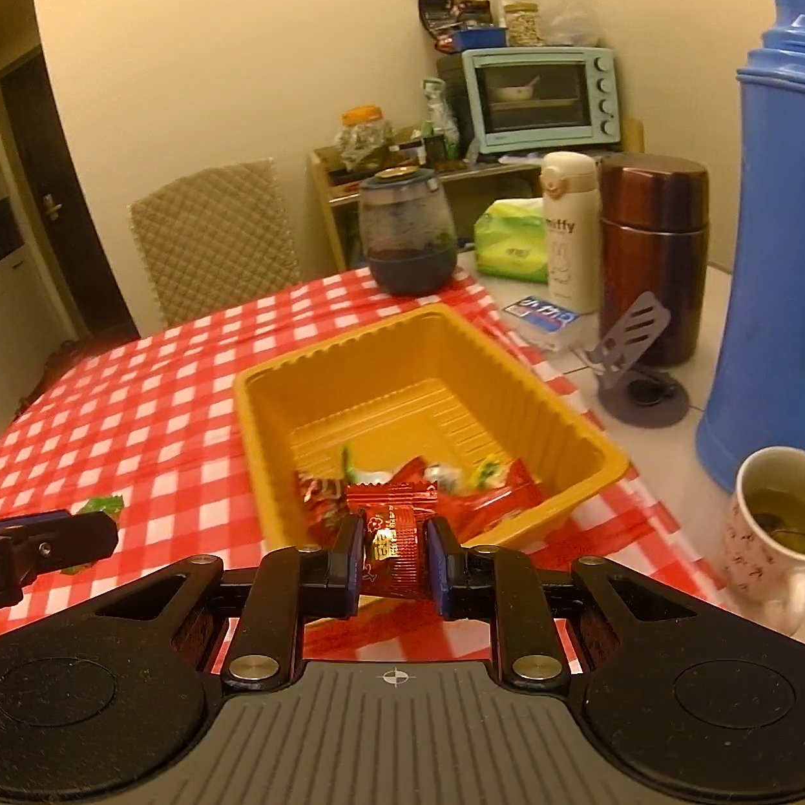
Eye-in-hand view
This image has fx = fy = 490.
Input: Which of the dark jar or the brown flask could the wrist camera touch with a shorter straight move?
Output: the brown flask
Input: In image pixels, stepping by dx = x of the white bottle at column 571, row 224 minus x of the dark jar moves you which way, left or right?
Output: right
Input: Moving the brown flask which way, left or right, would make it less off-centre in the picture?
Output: left
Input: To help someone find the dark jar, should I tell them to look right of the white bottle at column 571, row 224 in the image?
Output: no
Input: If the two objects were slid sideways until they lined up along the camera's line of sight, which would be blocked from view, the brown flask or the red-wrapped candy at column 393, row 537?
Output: the brown flask
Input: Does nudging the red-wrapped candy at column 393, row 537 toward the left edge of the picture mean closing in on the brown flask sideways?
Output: no
